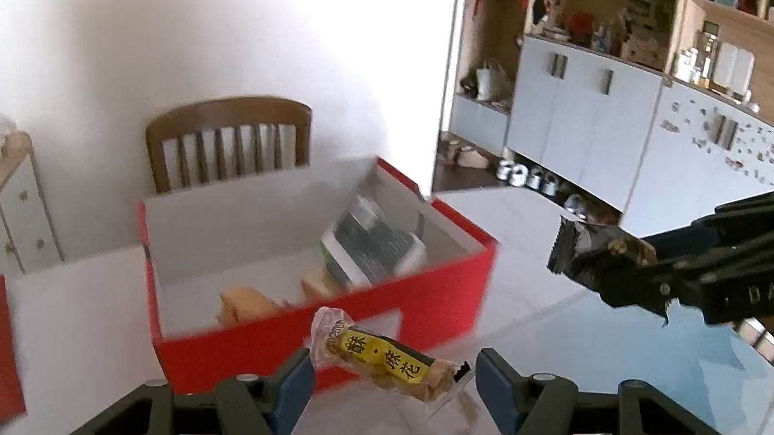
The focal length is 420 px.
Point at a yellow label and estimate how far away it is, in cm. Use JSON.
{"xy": [370, 349], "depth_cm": 14.6}
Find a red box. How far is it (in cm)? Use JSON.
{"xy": [253, 231], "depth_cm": 44.1}
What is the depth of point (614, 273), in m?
0.18
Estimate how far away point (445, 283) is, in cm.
32.7
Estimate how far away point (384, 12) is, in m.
1.07
